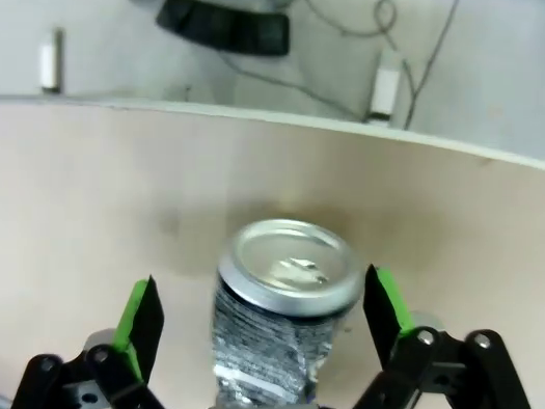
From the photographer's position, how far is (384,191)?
14.7 centimetres

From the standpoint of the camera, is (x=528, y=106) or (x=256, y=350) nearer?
(x=256, y=350)

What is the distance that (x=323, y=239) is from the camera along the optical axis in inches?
5.39

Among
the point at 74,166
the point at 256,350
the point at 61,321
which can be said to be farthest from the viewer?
the point at 61,321

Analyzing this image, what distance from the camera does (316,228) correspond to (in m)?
0.140

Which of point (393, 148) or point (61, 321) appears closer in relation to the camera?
point (393, 148)

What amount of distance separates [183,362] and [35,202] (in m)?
0.121

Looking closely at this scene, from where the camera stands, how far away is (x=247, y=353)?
13.4 cm

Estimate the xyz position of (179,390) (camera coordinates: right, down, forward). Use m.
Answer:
(-0.058, 0.120, 0.218)

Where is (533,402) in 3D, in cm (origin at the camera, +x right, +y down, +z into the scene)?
(19.5, 14.6, 20.5)

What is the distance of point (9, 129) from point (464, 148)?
0.669 ft

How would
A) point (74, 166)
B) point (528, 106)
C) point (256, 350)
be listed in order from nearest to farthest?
point (256, 350) < point (74, 166) < point (528, 106)

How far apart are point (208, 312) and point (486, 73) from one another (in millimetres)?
1012

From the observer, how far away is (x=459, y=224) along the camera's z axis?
149mm

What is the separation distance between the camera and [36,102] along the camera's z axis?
14.3 centimetres

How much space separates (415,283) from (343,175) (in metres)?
0.064

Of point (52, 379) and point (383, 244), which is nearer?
point (52, 379)

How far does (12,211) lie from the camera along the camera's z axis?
169 mm

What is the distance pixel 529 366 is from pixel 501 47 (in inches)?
37.72

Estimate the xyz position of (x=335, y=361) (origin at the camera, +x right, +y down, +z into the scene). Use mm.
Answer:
(35, 86, 193)

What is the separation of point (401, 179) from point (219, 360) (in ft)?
0.335

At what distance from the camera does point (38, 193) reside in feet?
0.532

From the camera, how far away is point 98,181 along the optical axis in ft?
0.511
